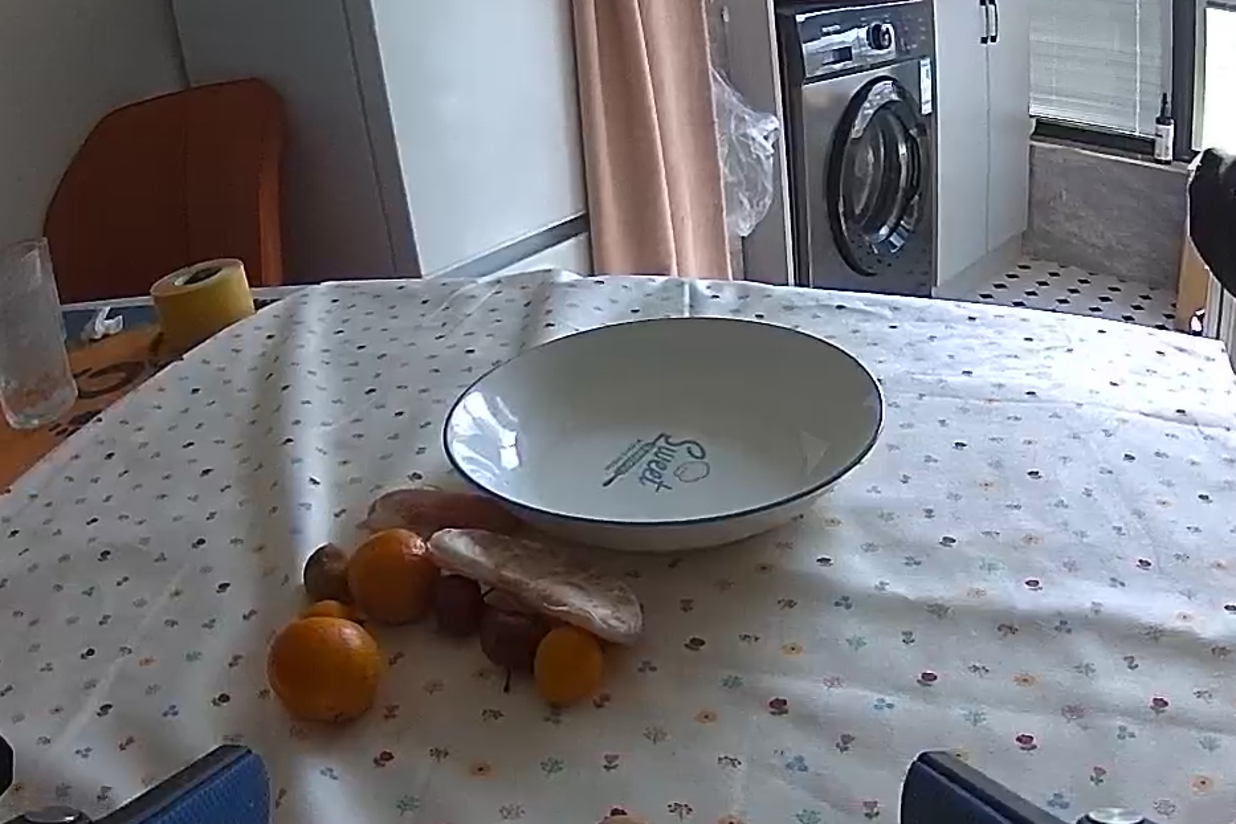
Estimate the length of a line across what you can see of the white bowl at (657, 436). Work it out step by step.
Real span ≈ 20.0 cm
Edges: (446, 451), (881, 418)
Apparent span = √((881 − 446)² + (451 − 418)²) = 436 px
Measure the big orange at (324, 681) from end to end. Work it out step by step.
Real span ≈ 3.8 cm
Edges: (324, 616), (324, 721)
Apparent span = 721 − 616 = 105 px
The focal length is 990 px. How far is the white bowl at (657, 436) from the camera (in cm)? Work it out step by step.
Depth = focal length × real span ÷ apparent span = 990 × 20.0 ÷ 436 = 45.4 cm
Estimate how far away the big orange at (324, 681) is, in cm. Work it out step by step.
Depth = focal length × real span ÷ apparent span = 990 × 3.8 ÷ 105 = 35.8 cm
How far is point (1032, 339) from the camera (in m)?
0.571
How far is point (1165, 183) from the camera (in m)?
2.282
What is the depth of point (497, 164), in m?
1.296
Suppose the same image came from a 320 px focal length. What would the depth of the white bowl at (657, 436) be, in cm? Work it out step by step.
Depth = focal length × real span ÷ apparent span = 320 × 20.0 ÷ 436 = 14.7 cm
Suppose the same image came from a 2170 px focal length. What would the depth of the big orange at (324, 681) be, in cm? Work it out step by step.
Depth = focal length × real span ÷ apparent span = 2170 × 3.8 ÷ 105 = 78.5 cm
